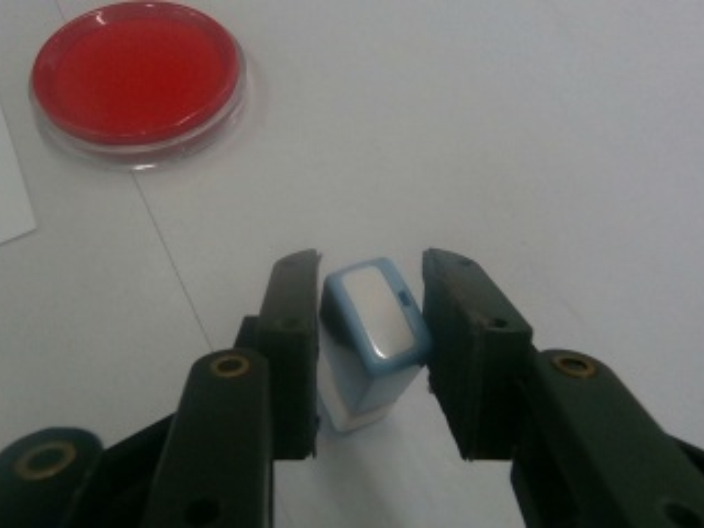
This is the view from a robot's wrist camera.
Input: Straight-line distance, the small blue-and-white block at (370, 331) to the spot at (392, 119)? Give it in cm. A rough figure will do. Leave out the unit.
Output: 14
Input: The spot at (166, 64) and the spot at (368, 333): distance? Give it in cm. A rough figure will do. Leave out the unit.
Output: 16
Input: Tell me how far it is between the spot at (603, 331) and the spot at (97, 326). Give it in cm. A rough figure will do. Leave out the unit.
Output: 16
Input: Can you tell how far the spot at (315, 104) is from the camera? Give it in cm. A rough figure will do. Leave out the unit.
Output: 20
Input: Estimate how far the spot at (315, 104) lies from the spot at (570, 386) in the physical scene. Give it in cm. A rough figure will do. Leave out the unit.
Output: 16
